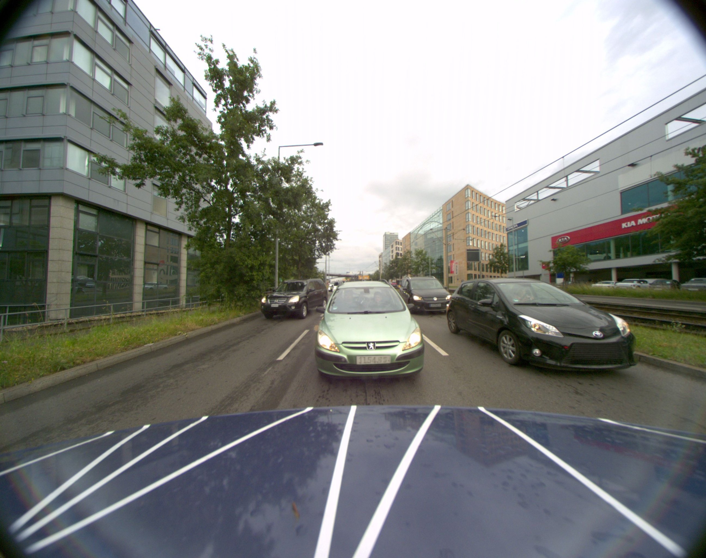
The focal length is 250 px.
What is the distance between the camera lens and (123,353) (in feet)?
18.4

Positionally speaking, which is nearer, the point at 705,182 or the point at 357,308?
the point at 357,308

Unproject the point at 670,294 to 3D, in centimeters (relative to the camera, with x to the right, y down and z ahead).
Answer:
(2467, 97, 1934)

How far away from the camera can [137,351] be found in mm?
5758

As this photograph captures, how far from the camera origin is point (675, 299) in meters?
18.8

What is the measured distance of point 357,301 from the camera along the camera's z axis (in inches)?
250

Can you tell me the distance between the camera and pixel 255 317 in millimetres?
11690

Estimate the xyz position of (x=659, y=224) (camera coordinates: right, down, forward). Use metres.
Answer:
(20.38, -3.82, 16.58)

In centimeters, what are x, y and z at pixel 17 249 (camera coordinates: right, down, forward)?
(-2085, -202, 1535)

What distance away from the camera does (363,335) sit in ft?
12.3

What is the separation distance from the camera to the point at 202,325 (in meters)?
8.45

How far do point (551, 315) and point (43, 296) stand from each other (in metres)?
25.0

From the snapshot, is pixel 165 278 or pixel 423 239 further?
pixel 423 239

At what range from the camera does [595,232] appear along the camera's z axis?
115ft

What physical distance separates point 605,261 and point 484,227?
4345cm

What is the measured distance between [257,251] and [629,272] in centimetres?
5857

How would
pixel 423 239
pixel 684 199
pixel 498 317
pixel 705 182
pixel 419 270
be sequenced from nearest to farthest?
pixel 498 317 → pixel 705 182 → pixel 684 199 → pixel 423 239 → pixel 419 270

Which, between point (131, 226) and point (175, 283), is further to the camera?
point (175, 283)

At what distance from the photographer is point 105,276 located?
1778 centimetres

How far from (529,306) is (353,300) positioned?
3.91 metres

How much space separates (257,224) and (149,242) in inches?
708

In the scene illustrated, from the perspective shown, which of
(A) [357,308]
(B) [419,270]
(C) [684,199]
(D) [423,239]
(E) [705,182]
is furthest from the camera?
(B) [419,270]

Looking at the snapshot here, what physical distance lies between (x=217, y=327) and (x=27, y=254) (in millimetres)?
18486
